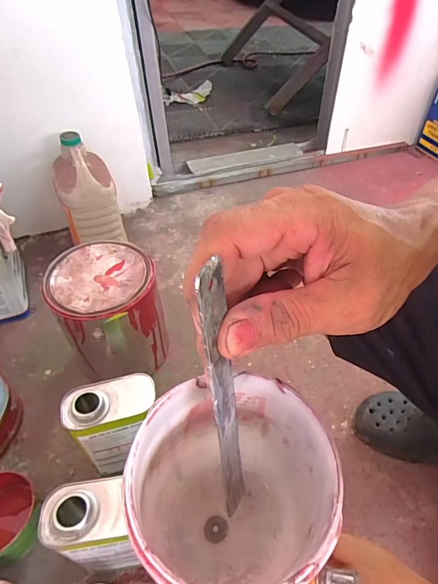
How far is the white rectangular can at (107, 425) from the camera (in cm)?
54.8
